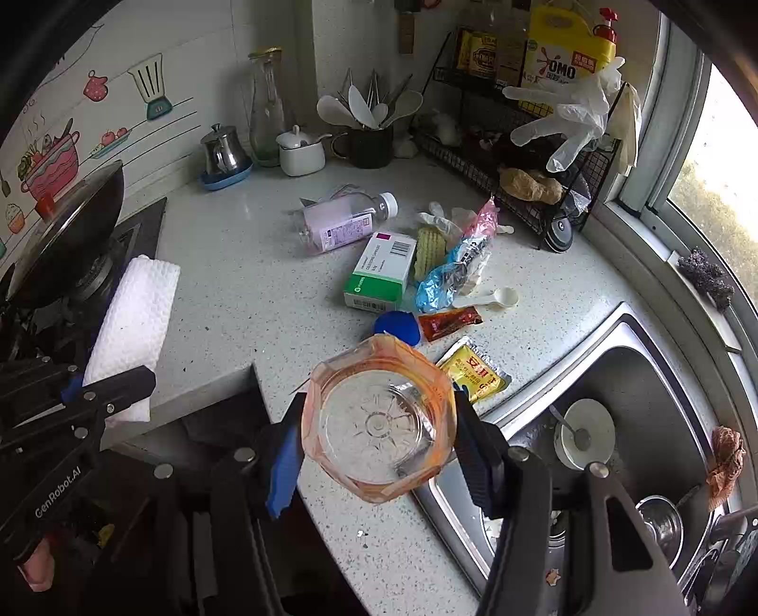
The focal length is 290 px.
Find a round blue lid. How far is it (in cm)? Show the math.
Position in the image: (398, 326)
Endpoints: (376, 318), (420, 332)
Apparent span = √((420 - 376)² + (332 - 318)²) = 46 px
Actual span ≈ 4.5 cm
Depth = focal length · actual span / apparent span = 290 · 4.5 / 46 = 28.4 cm
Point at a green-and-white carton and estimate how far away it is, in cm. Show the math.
Position in the image: (383, 272)
Endpoints: (355, 265), (408, 278)
Apparent span = √((408 - 355)² + (278 - 265)²) = 55 px
Actual span ≈ 6.1 cm
Depth = focal length · actual span / apparent span = 290 · 6.1 / 55 = 32.2 cm
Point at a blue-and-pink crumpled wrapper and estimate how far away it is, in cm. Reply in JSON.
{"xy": [454, 270], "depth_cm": 28.6}
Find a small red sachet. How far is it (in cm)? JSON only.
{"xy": [450, 322], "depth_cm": 30.2}
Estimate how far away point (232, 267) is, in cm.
35.5
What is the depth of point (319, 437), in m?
0.09
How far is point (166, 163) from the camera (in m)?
0.46
